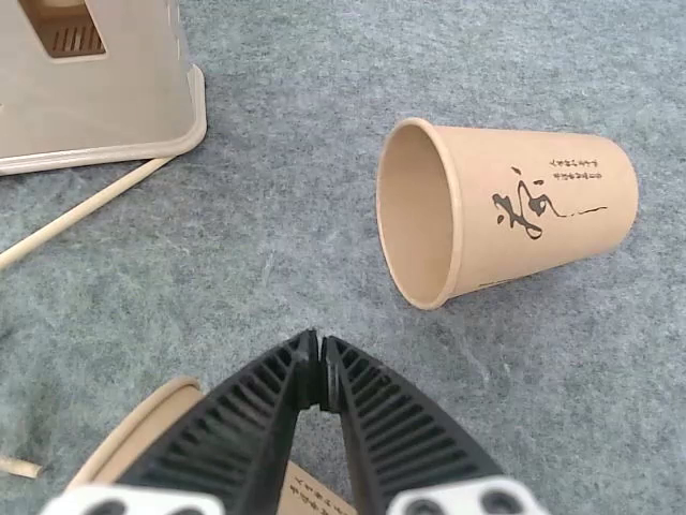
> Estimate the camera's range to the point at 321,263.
It's roughly 21.7 centimetres from the lens.
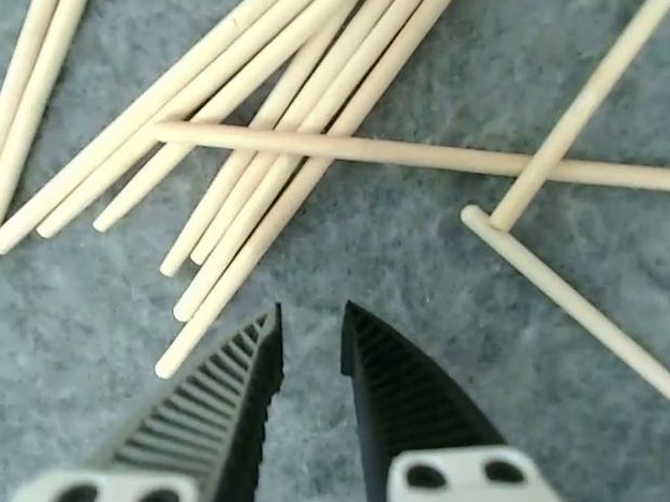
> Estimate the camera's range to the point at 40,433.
It's roughly 14.8 centimetres from the lens.
